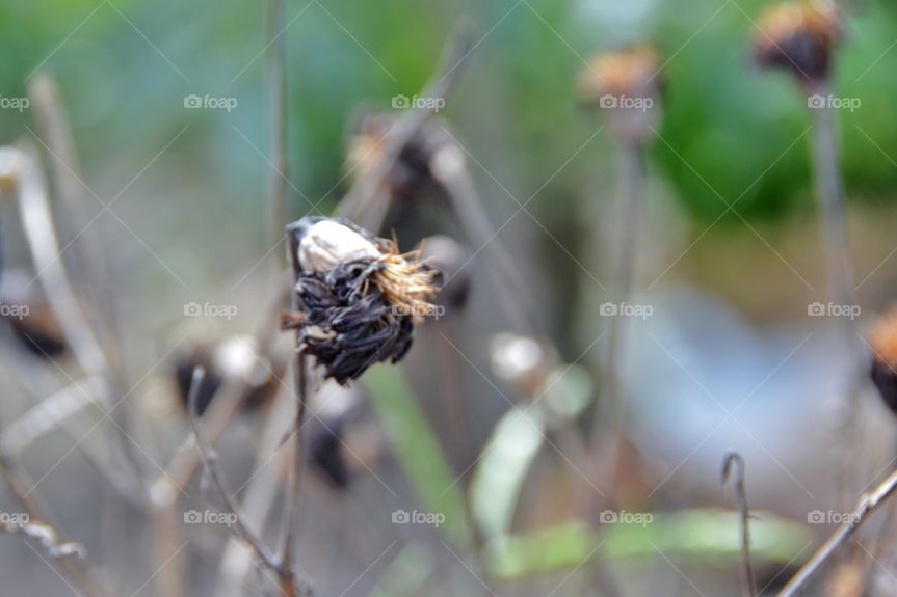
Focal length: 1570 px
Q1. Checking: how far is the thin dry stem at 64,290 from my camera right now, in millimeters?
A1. 284 mm

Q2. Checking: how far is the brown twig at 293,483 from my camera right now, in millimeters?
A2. 183 mm

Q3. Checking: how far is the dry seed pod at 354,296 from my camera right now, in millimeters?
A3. 181 mm

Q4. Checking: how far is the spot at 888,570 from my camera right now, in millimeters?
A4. 245 mm

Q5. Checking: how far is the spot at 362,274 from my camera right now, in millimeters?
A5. 181 mm

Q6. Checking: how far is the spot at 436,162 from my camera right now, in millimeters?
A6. 259 mm

